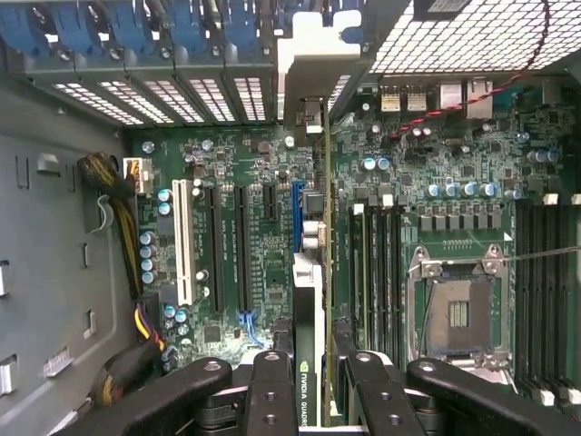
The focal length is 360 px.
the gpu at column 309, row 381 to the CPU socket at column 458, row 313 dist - 18.2 centimetres.
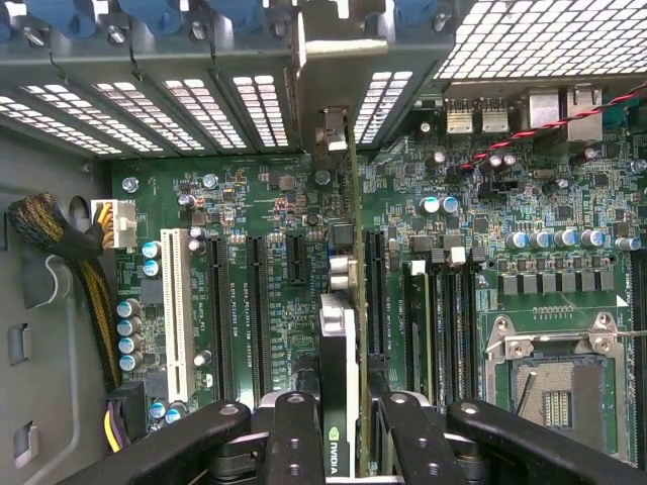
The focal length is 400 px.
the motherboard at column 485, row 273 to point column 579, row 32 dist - 11.6 centimetres.
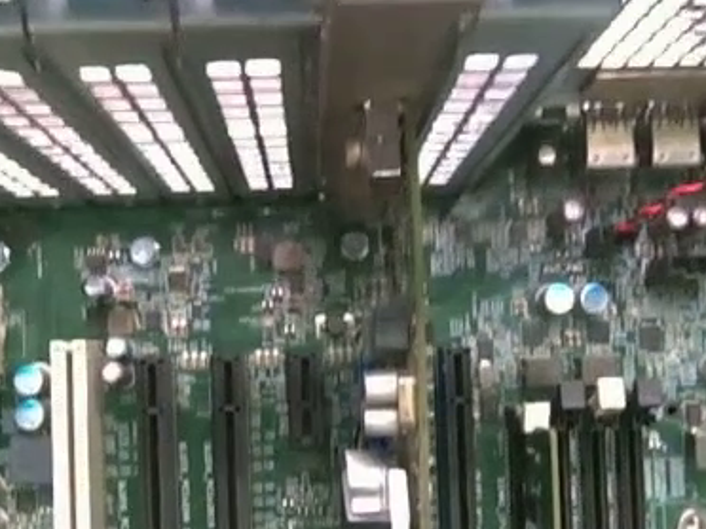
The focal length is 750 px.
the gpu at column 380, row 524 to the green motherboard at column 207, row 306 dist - 10.4 centimetres.
